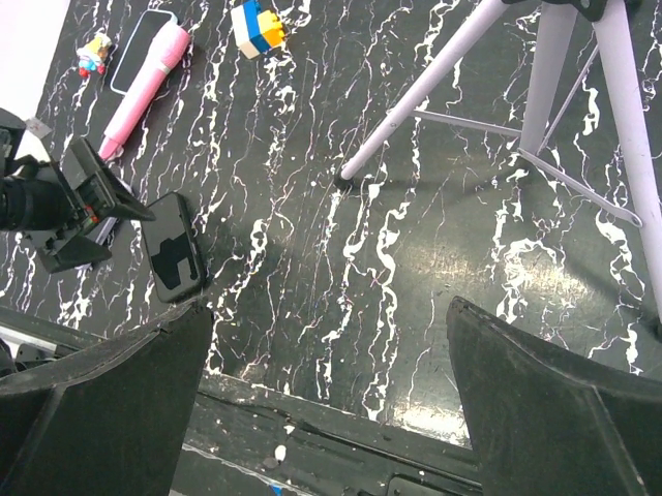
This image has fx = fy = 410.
measured depth of point (535, 340) - 10 cm
depth of point (46, 111) - 74 cm
point (279, 464) depth - 46 cm
depth of point (215, 68) - 61 cm
point (423, 142) distance to camera - 47 cm
nearest pick (point (451, 145), point (197, 140)) - point (451, 145)
